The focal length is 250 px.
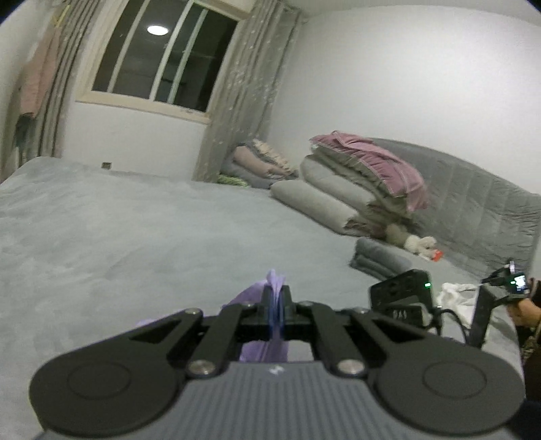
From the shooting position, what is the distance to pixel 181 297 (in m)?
0.38

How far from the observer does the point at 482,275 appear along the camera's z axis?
1.16m

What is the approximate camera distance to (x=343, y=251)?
2.991ft

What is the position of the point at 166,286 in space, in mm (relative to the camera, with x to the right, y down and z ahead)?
(-189, 92, 392)

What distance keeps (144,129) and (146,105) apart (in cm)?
24.7

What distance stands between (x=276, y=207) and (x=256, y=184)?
35.94 inches

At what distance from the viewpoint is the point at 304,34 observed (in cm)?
233.9

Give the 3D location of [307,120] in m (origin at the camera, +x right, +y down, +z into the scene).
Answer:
(0.301, -1.131, 2.365)

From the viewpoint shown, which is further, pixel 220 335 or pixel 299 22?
pixel 299 22

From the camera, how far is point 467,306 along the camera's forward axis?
24.83 inches

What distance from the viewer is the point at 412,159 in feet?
5.16

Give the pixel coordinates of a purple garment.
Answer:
[249,298]

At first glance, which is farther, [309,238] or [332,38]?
[332,38]

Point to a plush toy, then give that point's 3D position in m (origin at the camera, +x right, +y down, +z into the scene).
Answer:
[419,244], at (0.768, 0.064, 1.203)

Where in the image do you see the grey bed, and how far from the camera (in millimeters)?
(135,237), 514 millimeters

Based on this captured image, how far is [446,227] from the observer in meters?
1.37

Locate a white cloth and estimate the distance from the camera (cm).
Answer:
(453, 294), 65.3 cm

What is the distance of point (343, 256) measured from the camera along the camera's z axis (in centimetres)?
85.0

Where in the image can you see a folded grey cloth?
(378, 260)

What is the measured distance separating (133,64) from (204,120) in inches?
39.52

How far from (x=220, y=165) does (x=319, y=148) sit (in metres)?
1.33

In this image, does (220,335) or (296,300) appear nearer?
(220,335)
